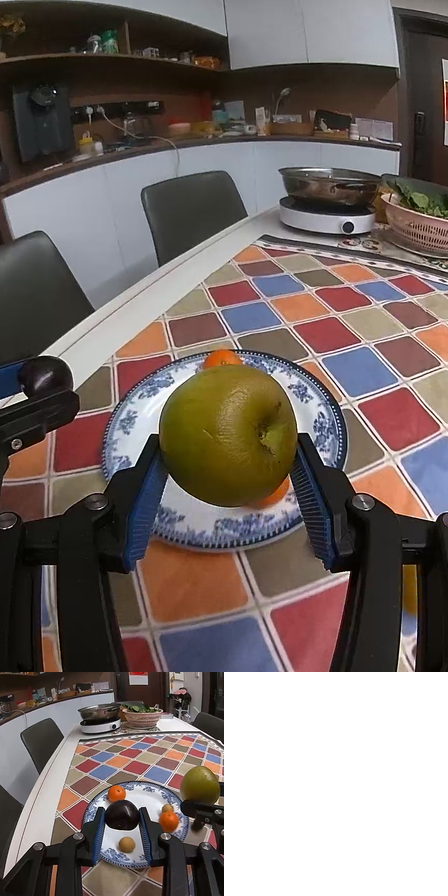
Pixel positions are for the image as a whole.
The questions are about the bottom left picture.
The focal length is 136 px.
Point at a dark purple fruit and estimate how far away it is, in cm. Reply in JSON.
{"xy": [122, 817], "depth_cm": 10.6}
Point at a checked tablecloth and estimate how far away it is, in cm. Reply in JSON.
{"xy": [145, 759], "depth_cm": 47.2}
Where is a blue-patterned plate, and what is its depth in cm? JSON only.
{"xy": [169, 798], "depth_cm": 30.0}
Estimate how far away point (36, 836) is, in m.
0.241
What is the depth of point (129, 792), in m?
0.332
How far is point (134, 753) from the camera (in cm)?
50.8
